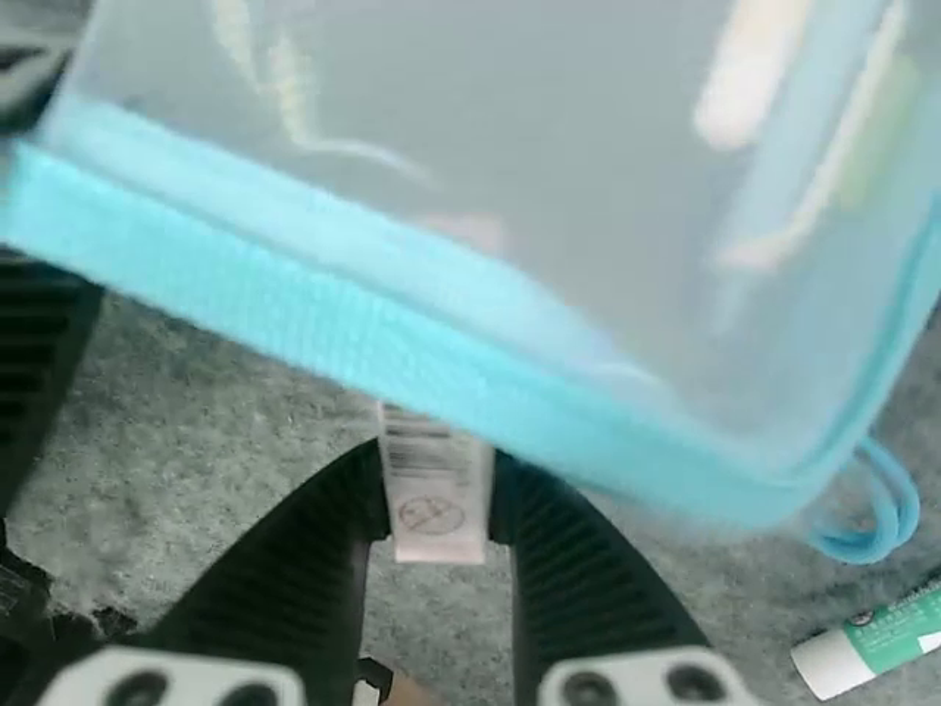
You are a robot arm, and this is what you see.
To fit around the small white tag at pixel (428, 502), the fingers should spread 2 centimeters.
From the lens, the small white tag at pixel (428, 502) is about 11 centimeters away.
